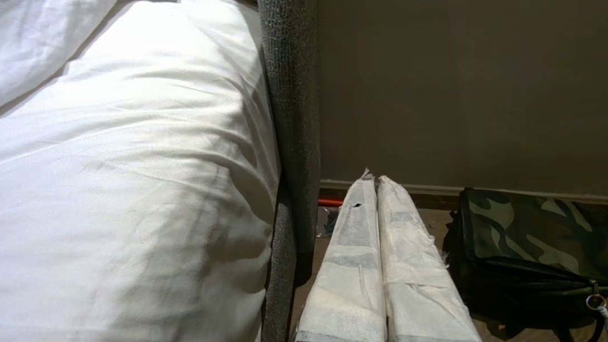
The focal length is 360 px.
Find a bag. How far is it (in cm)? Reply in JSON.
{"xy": [538, 261], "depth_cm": 68.5}
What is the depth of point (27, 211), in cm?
22.1
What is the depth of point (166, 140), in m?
0.289
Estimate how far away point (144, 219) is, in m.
0.240
